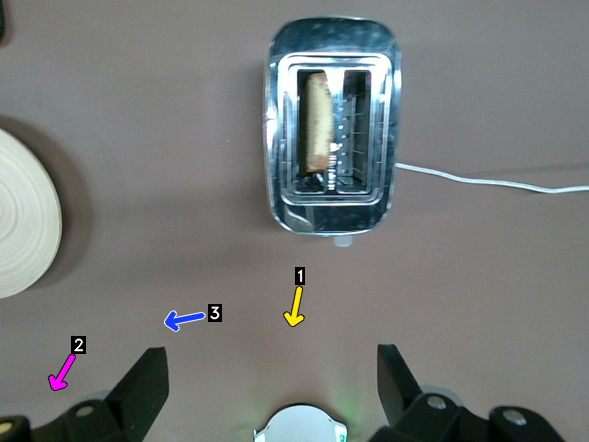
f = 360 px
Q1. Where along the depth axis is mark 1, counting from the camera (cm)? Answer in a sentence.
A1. Its depth is about 66.5 cm.

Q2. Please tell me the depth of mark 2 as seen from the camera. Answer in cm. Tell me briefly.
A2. Around 68.1 cm.

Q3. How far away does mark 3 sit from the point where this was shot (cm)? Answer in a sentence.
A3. Its depth is about 65.6 cm.

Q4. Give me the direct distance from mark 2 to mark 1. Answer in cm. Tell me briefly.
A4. Around 47.7 cm.

